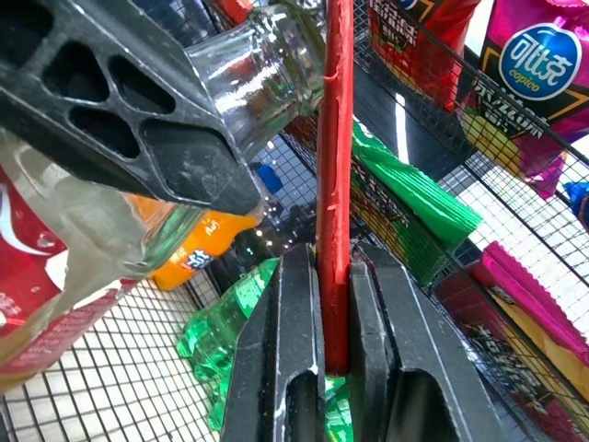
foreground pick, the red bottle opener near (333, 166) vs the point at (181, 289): the red bottle opener near (333, 166)
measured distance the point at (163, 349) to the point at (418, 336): 28.4 cm
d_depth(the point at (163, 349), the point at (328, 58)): 21.9 cm
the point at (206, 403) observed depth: 30.3 cm
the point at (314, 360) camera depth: 6.1 cm
